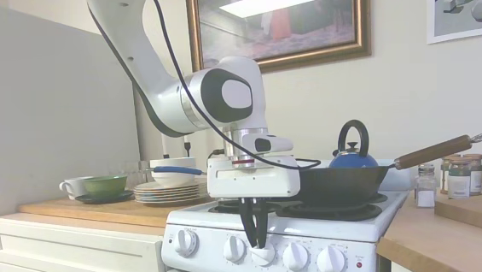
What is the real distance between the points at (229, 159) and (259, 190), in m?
0.089
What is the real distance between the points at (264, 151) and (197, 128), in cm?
12.0
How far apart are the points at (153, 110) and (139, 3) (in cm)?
16.5
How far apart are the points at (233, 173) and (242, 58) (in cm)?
20.8
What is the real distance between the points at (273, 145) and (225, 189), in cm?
14.9
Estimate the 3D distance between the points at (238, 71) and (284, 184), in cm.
20.8
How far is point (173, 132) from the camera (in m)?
0.596
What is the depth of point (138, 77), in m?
0.549
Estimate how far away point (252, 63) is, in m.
0.607
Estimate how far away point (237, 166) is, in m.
0.641
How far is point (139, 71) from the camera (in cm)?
54.5
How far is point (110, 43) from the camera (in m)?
0.517
